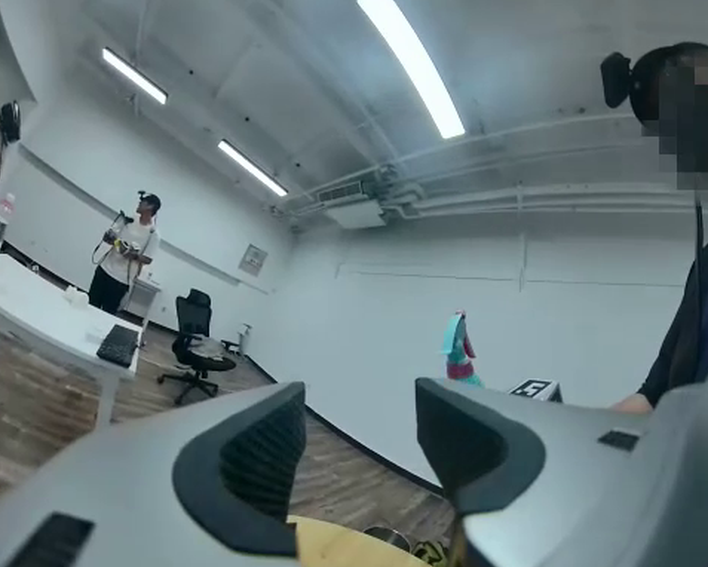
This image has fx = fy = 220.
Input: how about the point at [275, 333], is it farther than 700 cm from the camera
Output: No.
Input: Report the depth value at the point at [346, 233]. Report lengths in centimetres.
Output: Around 495.0 cm.
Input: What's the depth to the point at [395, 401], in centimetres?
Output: Roughly 282.1 cm from the viewpoint.
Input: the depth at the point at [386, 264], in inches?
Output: Approximately 152.5 in.
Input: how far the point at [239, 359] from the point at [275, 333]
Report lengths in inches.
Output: Around 47.5 in.
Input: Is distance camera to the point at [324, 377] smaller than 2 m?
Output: No.
